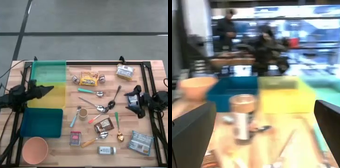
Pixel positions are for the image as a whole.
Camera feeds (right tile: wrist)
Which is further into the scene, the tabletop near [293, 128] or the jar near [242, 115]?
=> The tabletop.
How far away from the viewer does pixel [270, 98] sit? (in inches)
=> About 19.7 inches.
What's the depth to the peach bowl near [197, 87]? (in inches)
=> About 22.9 inches.
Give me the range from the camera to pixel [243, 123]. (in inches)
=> About 13.8 inches.
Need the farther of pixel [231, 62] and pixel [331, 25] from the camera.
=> Pixel [331, 25].
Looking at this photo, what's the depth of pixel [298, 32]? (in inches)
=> About 151.5 inches.
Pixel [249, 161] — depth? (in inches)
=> About 12.6 inches.
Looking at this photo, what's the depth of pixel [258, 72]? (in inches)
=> About 29.7 inches.
